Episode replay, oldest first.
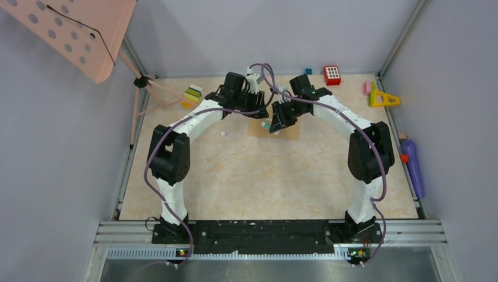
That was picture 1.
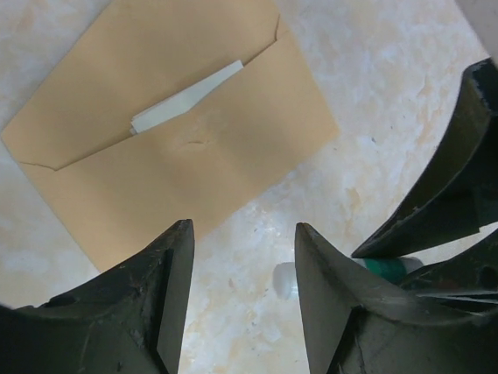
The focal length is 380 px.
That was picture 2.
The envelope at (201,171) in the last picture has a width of 9 in.
